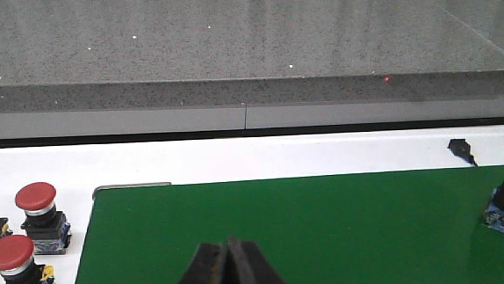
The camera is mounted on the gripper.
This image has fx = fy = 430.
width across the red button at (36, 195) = 1.4 inches
